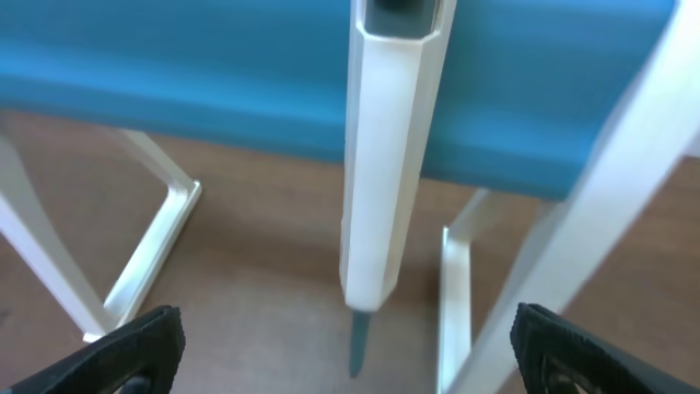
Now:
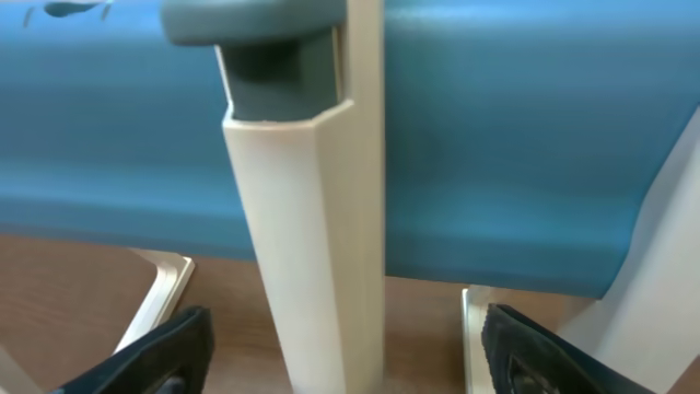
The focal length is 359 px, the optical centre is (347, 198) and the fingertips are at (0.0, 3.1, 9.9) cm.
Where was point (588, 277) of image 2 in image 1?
[555, 183]
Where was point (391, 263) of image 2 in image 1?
[425, 165]
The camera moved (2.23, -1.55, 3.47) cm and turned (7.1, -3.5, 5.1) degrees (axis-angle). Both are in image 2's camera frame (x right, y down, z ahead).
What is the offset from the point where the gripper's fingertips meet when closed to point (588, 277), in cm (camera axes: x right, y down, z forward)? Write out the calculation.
Same point in image 1: (555, 183)
Lens distortion: small
With the camera's turn undone = (555, 183) rotated by (-7.1, 3.5, -5.1) degrees = (585, 208)
Parallax in y = 208 − 277 = -69 px
Pixels from centre = 208 − 198 = 10 px
Depth = (focal length × move down − pixels from centre × move ahead) / parallax = (359 × (-1.55) − 10 × 3.47) / (-69) = (-556.45 − 34.7) / (-69) = -591.15 / (-69) = 8.6 cm
Right of the camera = (x − centre x) × depth / focal length = (588 − 347) × 8.6 / 359 = 5.8 cm
Down from the camera = (y − centre y) × depth / focal length = (277 − 198) × 8.6 / 359 = 1.9 cm
From the fingertips = (right, down, depth) − fingertips = (5.8, 1.9, 8.6) − (0.0, 3.1, 9.9) = (5.8, -1.2, -1.3) cm
Between the fingers? no
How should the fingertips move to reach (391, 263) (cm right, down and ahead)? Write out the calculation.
Same point in image 1: (425, 165)
Lens distortion: small
With the camera's turn undone = (425, 165) rotated by (-7.1, 3.5, -5.1) degrees = (447, 202)
Parallax in y = 202 − 263 = -61 px
Pixels from centre = 202 − 198 = 4 px
Depth = (focal length × move down − pixels from centre × move ahead) / parallax = (359 × (-1.55) − 4 × 3.47) / (-61) = (-556.45 − 13.88) / (-61) = -570.33 / (-61) = 9.3 cm
Right of the camera = (x − centre x) × depth / focal length = (391 − 347) × 9.3 / 359 = 1.1 cm
Down from the camera = (y − centre y) × depth / focal length = (263 − 198) × 9.3 / 359 = 1.7 cm
From the fingertips = (right, down, depth) − fingertips = (1.1, 1.7, 9.3) − (0.0, 3.1, 9.9) = (1.1, -1.4, -0.6) cm
Between the fingers? maybe
